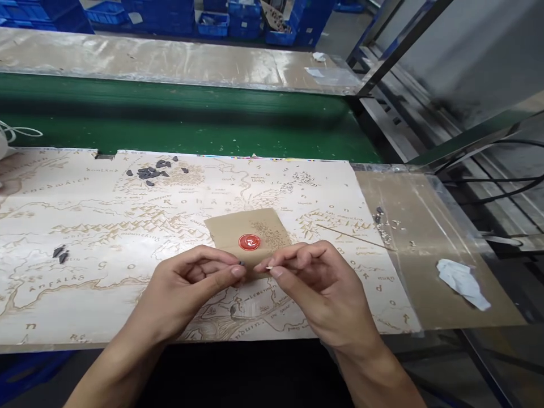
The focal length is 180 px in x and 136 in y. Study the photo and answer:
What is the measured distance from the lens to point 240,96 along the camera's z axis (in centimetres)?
55.0

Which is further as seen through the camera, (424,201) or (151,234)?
(424,201)

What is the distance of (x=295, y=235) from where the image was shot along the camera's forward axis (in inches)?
14.05

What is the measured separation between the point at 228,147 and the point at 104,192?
0.305 meters

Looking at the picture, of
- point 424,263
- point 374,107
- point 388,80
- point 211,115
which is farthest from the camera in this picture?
point 388,80

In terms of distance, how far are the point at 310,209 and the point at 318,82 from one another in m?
0.668

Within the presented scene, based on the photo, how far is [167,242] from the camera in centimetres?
28.0

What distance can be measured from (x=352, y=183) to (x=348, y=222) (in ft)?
0.429

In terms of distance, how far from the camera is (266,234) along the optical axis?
33.5 centimetres

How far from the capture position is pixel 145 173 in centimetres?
32.1

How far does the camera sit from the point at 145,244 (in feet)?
0.876

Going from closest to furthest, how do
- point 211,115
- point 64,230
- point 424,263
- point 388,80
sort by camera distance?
1. point 64,230
2. point 424,263
3. point 211,115
4. point 388,80

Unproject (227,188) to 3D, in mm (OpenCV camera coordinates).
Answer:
(-94, -43, 364)

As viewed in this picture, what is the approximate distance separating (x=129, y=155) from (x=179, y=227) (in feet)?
0.809

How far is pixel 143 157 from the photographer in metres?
0.338

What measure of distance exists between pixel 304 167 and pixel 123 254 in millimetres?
440

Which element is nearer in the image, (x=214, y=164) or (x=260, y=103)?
(x=214, y=164)

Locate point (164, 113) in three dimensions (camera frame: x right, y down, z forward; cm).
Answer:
(-29.2, -33.2, 43.4)

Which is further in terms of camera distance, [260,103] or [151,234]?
[260,103]

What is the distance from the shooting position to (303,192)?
414 mm

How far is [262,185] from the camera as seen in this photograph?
0.392m

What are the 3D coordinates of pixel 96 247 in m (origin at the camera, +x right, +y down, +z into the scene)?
(-0.294, 0.100, 0.239)

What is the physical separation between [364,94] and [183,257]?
87.6cm
